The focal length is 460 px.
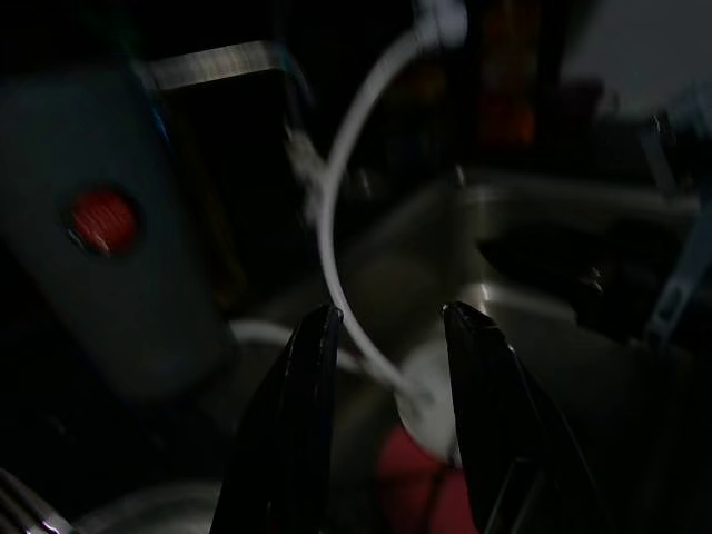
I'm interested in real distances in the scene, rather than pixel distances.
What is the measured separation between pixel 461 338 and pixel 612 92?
2.624 ft

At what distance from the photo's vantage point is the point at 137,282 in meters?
0.308

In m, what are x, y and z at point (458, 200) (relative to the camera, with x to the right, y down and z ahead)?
(0.130, -0.083, 0.576)

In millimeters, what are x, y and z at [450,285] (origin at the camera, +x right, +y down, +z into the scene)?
(121, 25, 589)

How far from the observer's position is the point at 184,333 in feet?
1.114

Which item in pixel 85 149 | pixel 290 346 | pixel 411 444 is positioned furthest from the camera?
pixel 411 444

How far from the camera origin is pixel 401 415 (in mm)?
428

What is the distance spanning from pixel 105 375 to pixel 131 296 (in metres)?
0.086

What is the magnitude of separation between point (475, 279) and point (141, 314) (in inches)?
16.94

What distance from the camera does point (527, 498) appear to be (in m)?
0.064

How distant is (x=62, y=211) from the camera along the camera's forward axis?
0.279m

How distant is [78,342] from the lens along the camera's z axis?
1.090 ft

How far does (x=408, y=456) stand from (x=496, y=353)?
39.9cm

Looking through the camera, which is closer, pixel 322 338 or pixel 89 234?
pixel 322 338

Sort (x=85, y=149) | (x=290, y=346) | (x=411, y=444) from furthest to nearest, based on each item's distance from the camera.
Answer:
(x=411, y=444)
(x=85, y=149)
(x=290, y=346)

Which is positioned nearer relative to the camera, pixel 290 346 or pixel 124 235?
pixel 290 346

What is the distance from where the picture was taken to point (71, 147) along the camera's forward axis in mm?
267

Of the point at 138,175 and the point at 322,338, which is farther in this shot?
the point at 138,175

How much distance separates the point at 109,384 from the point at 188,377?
65 millimetres

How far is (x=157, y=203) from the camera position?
306mm

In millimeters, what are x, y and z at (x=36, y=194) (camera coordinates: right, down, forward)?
(-196, -44, 274)

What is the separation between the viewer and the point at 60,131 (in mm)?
262
